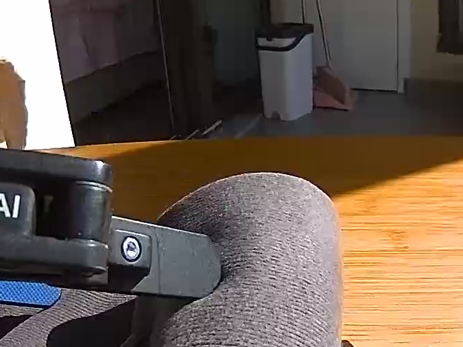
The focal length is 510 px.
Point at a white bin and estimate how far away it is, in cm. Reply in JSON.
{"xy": [285, 48], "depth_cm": 196.1}
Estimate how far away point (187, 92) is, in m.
1.835
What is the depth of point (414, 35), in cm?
228.9
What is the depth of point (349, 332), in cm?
22.1
